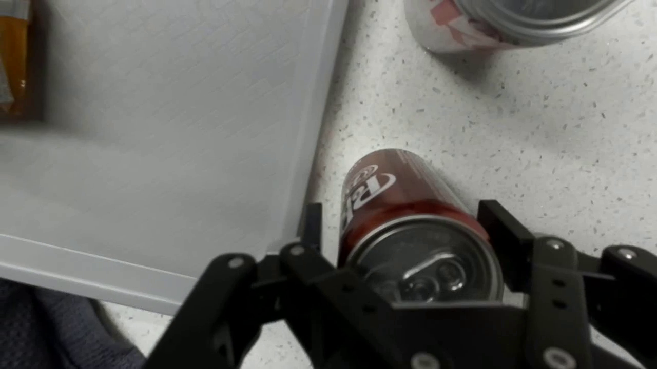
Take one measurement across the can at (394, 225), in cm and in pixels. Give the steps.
Actual span ≈ 4.9 cm
Edges: (341, 227), (478, 223)
Span in the image = sqrt((478 - 341)^2 + (227 - 223)^2) = 137 px
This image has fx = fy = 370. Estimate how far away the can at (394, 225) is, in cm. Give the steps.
Depth = focal length * actual span / span in the image = 370 * 4.9 / 137 = 13.2 cm
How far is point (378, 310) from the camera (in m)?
0.08
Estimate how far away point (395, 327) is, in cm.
7.7
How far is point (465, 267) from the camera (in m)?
0.13
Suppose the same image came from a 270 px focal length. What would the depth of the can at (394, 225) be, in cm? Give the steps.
Depth = focal length * actual span / span in the image = 270 * 4.9 / 137 = 9.7 cm
